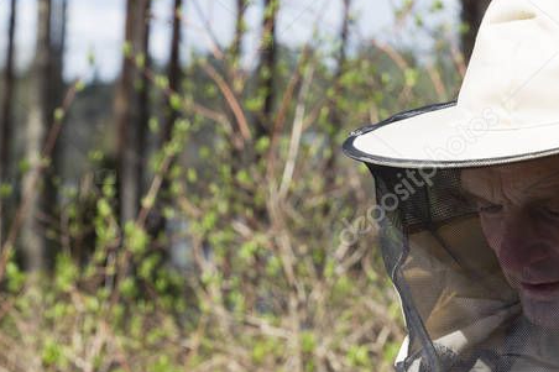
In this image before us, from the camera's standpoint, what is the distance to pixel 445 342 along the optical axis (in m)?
2.23

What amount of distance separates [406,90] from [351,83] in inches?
11.4

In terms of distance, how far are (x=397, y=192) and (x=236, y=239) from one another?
308 cm

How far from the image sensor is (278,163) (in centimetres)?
522

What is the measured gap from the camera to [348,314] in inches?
192

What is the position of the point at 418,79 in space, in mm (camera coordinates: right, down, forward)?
(651, -497, 5322)

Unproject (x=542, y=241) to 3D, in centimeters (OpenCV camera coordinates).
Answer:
(47, 10, 200)

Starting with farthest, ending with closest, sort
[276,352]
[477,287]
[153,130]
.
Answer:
[153,130] → [276,352] → [477,287]

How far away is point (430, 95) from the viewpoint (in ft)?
17.8

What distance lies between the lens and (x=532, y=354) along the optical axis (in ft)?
6.78

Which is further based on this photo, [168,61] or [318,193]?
[168,61]

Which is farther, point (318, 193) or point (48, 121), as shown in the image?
point (48, 121)

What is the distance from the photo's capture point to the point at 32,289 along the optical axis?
510cm

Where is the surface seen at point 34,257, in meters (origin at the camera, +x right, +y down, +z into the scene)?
(-2.97, 0.88, 14.00)

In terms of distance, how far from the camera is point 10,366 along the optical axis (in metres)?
5.09

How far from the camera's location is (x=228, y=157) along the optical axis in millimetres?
5305

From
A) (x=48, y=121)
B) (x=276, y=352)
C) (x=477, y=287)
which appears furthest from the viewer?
(x=48, y=121)

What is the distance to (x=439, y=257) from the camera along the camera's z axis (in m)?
2.28

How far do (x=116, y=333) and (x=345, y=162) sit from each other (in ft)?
4.32

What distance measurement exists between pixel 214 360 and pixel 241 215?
77 centimetres

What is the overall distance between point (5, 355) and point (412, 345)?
3254 mm

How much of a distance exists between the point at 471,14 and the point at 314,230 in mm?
6332

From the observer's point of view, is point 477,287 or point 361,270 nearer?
point 477,287
